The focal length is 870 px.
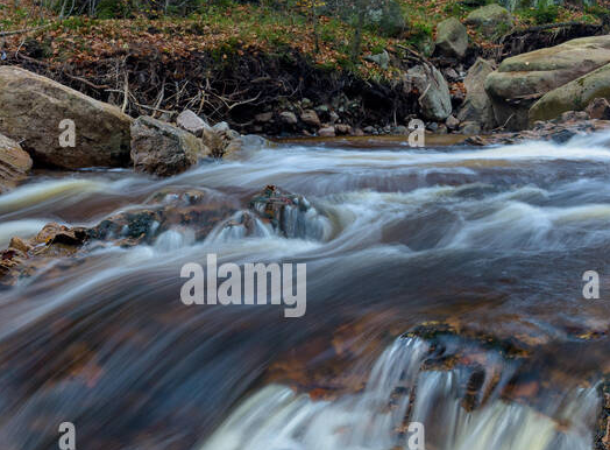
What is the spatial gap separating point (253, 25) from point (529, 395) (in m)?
10.9

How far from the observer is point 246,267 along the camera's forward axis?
6608mm

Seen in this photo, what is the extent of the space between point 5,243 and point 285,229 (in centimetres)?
252

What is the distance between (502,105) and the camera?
13.8 metres

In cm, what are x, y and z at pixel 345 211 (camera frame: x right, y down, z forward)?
(36, -10, 810)

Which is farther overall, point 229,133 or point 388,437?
point 229,133

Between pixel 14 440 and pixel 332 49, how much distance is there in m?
10.6

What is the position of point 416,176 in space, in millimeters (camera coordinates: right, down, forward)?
(1162, -484, 9480)

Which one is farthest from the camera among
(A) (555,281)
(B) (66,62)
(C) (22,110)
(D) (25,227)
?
(B) (66,62)

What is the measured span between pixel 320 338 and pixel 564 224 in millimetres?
3162

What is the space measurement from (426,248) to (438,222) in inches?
31.3

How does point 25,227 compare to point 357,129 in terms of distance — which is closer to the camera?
point 25,227

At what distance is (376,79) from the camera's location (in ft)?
47.0

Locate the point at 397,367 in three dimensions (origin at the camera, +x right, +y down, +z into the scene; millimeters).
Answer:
(482, 752, 4549)

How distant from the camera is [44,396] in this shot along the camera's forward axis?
4.84 m

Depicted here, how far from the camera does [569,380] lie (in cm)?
412

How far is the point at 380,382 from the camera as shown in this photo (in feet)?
14.8

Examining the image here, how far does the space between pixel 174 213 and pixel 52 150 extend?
3.42m

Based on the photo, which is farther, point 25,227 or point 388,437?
point 25,227

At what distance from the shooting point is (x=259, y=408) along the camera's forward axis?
4588mm

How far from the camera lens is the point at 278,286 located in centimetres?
617

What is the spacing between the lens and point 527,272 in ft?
19.6

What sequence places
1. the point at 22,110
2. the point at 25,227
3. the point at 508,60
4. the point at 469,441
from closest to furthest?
the point at 469,441 → the point at 25,227 → the point at 22,110 → the point at 508,60
